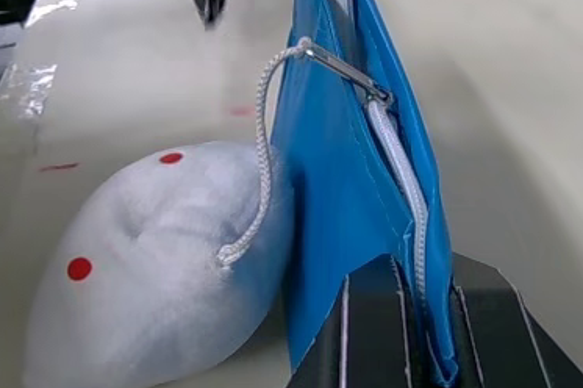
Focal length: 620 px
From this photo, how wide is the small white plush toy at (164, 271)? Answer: Just about 7 cm.
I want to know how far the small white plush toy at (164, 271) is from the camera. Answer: It's roughly 15 cm from the lens.
